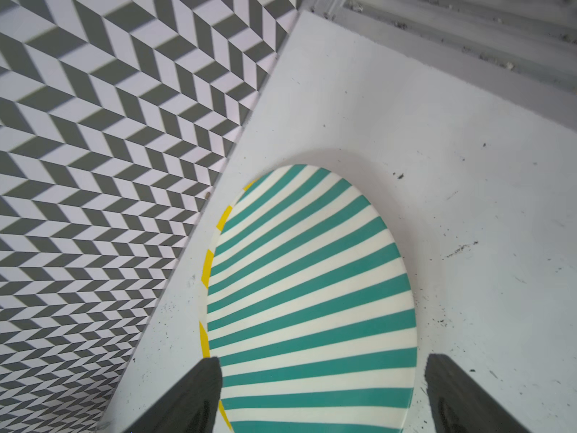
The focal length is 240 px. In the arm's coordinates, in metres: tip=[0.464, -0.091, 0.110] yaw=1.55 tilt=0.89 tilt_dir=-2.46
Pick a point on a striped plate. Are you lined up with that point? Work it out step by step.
Striped plate: pixel (310, 336)
Spot straight below the gripper: (385, 320)
Offset right in the image ~ -0.065 m
Offset up in the image ~ -0.020 m
Image right, in the arm's axes = (cos(yaw), sin(yaw)) = (cos(1.55), sin(1.55)) = (0.021, 1.000)
Image up, in the arm's axes = (-sin(yaw), cos(yaw)) = (-1.000, 0.021)
Move = offset right * image right + offset up * image up = -0.065 * (0.021, 1.000) + (-0.020) * (-1.000, 0.021) = (0.019, -0.065) m
Goal = tip + move = (0.464, -0.091) + (0.019, -0.065) = (0.483, -0.156) m
Distance to move = sqrt(0.019**2 + (-0.065)**2) = 0.068 m
Lined up (within 0.02 m)? 0.068 >= 0.02, so no
